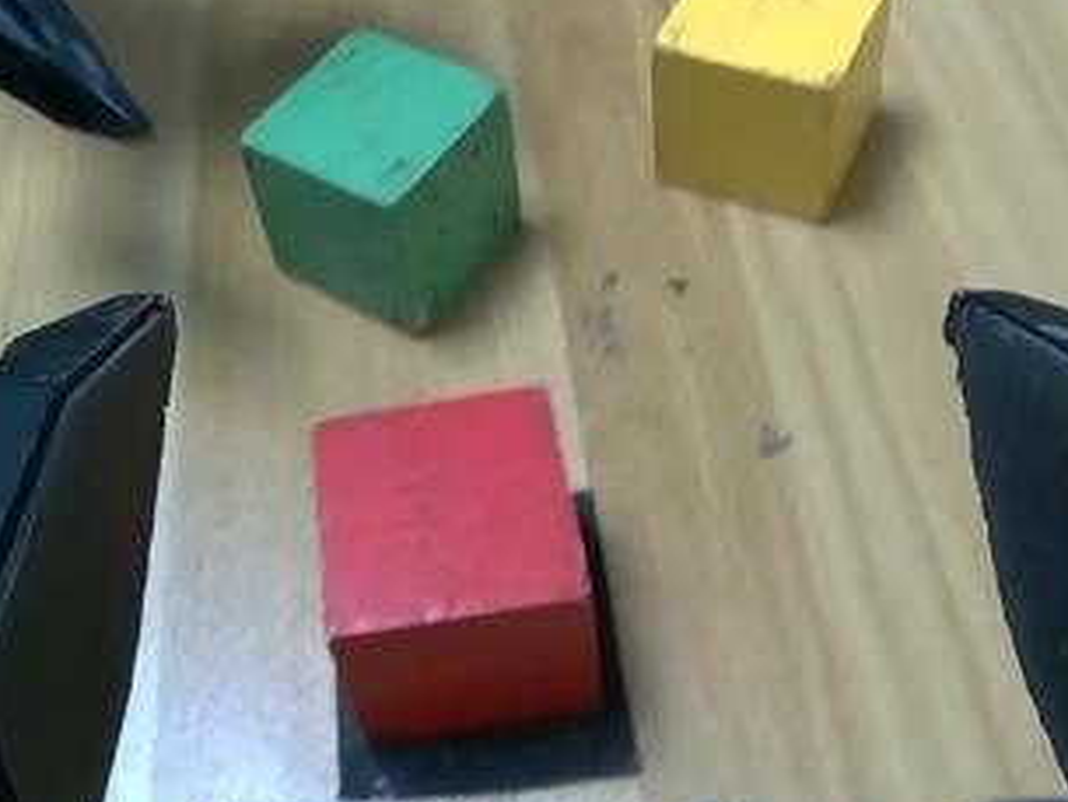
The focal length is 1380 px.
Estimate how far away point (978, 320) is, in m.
0.11
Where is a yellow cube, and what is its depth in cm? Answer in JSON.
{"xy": [768, 47], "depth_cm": 27.4}
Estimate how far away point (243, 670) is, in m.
0.24
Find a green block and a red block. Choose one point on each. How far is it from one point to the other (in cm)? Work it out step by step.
Green block: at (379, 166), depth ≈ 26.5 cm
Red block: at (456, 579), depth ≈ 20.5 cm
Offset in the image plane ≈ 6.8 cm
Depth offset = 26.5 − 20.5 = 6.0 cm
Distance = √(offset in the image plane² + depth offset²) = √(6.8² + 6.0²) = 9.1 cm
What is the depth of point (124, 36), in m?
0.36
